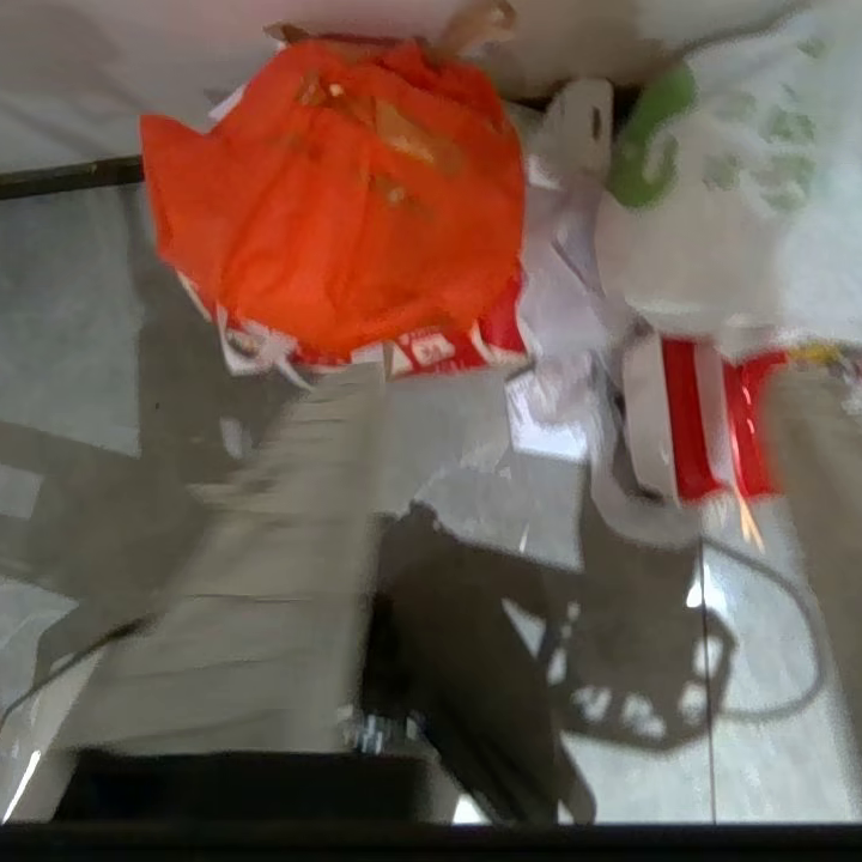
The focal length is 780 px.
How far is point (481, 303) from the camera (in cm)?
54.8
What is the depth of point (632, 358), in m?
0.681
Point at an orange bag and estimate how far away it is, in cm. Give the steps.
Pixel: (343, 201)
Endpoints: (158, 229), (520, 160)
Span in the image = √((520 − 158)² + (229 − 160)²) = 369 px
Physical span ≈ 23.9 cm
Depth = focal length × physical span / span in the image = 780 × 23.9 / 369 = 50.5 cm
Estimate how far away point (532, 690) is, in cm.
79.2
